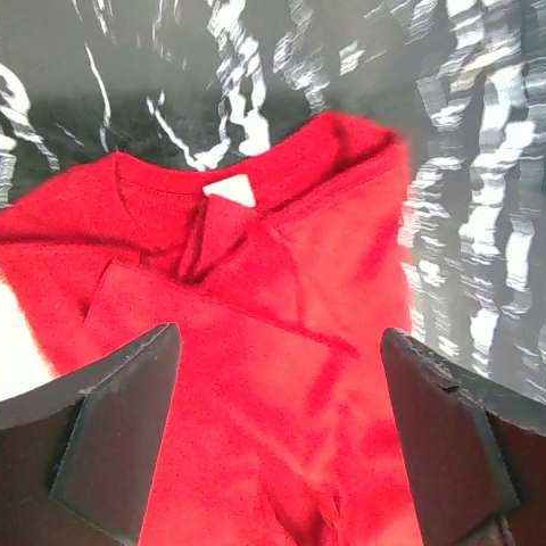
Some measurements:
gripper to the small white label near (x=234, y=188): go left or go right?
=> left
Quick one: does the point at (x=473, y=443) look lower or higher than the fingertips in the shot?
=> lower
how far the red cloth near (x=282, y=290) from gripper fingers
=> 14.6cm
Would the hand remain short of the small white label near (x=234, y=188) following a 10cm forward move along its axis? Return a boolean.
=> true
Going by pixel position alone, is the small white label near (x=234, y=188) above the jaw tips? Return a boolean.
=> true
